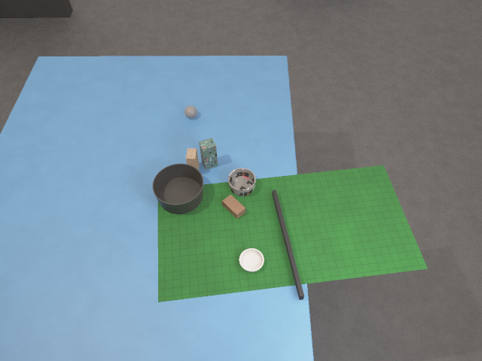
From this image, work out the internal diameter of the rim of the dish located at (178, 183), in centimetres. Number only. 13
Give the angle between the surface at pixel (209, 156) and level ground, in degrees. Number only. 90
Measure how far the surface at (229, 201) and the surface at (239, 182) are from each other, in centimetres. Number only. 8
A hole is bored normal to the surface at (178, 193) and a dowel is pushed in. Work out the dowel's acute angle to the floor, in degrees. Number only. 90
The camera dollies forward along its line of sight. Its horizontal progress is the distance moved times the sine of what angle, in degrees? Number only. 36
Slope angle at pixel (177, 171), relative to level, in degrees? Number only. 83
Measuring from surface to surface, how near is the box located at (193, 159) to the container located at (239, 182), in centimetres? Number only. 9
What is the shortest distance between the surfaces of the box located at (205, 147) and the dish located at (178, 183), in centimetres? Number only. 4
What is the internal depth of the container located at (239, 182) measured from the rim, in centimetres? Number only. 3
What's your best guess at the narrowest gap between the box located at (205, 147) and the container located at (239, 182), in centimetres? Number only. 6
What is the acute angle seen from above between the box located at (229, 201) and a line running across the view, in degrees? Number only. 48
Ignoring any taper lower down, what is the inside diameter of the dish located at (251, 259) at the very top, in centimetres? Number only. 5
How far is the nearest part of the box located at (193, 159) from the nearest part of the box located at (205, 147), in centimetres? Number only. 1
